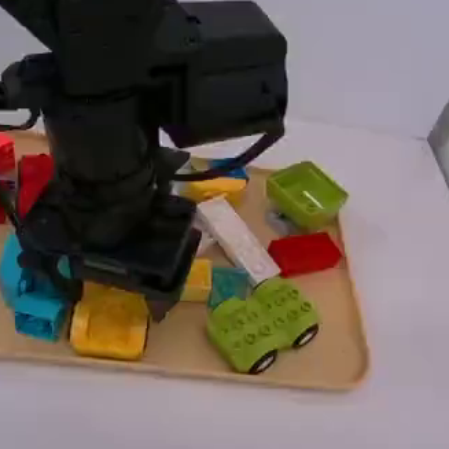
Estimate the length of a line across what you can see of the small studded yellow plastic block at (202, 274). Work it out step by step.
True size ≈ 3.9 cm
Edge pixels: (193, 301), (207, 260)
Apparent size = √((207 - 193)² + (301 - 260)²) = 43 px
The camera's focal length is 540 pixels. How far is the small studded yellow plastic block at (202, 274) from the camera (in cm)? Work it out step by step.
Depth = focal length · true size / apparent size = 540 · 3.9 / 43 = 49.0 cm
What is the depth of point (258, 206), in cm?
57.4
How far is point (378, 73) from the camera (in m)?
0.672
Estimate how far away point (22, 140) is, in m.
0.571
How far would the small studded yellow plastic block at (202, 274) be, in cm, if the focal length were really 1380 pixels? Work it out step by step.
Depth = focal length · true size / apparent size = 1380 · 3.9 / 43 = 125.2 cm
